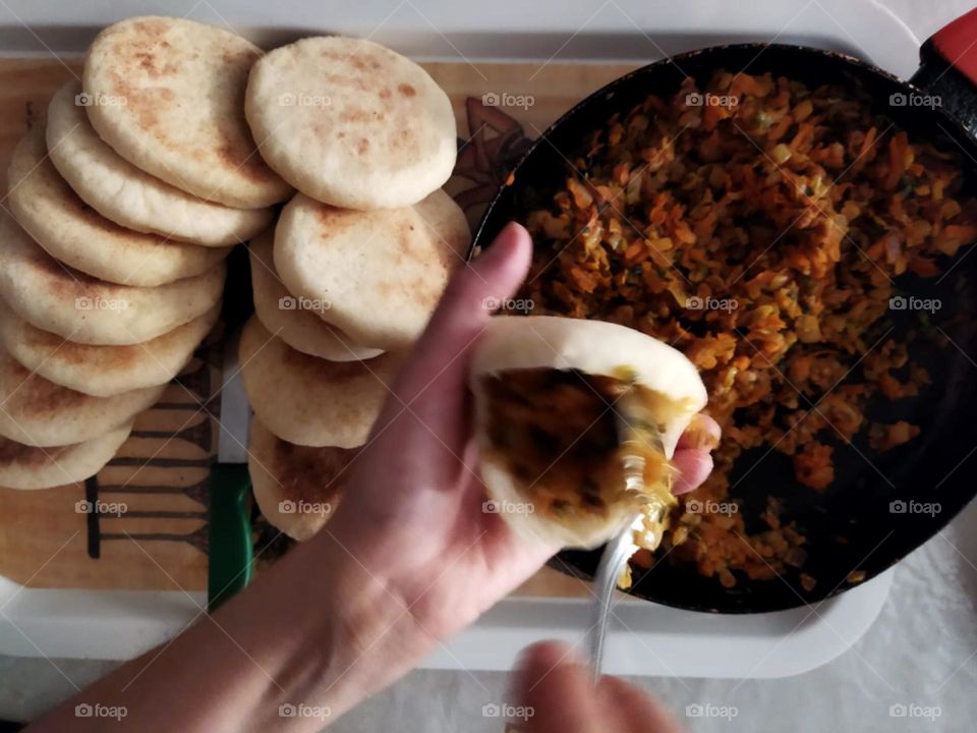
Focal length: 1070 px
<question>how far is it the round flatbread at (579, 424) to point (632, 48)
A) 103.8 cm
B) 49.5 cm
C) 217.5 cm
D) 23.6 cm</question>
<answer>D</answer>
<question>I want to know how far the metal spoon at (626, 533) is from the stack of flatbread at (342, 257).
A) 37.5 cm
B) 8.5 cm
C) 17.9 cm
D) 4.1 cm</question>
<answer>C</answer>
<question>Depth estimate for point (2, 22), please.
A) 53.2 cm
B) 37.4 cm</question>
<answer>A</answer>
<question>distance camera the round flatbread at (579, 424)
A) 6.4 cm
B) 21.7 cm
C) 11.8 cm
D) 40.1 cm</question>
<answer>D</answer>
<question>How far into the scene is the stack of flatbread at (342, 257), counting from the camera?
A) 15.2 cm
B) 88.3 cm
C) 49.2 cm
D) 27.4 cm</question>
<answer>C</answer>
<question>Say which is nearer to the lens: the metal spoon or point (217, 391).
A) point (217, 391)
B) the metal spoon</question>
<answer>B</answer>
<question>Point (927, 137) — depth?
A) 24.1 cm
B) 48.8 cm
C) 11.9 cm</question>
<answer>B</answer>
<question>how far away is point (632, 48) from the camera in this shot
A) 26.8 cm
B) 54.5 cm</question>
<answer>B</answer>
